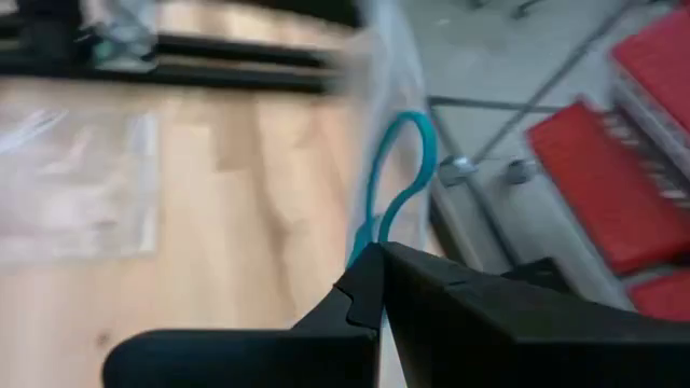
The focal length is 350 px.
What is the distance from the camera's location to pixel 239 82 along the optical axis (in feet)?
1.396

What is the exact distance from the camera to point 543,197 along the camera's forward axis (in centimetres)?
170.8

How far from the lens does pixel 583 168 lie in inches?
42.65

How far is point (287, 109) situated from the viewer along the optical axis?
0.441 meters

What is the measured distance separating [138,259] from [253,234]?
0.316ft

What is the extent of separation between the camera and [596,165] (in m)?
1.060

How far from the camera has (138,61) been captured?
0.375m

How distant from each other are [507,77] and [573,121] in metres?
1.393

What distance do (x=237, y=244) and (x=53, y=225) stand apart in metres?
0.144

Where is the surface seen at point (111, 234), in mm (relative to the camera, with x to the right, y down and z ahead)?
(-196, 32, 289)

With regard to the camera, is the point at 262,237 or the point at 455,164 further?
the point at 455,164

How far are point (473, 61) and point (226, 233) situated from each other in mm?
2396

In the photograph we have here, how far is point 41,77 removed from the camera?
34.8cm

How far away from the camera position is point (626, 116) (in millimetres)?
1009

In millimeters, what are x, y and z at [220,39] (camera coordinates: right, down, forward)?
(-161, -200, 442)

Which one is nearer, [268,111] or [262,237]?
[262,237]

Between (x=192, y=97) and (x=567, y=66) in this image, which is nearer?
(x=192, y=97)

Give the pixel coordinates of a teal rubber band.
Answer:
(401, 167)
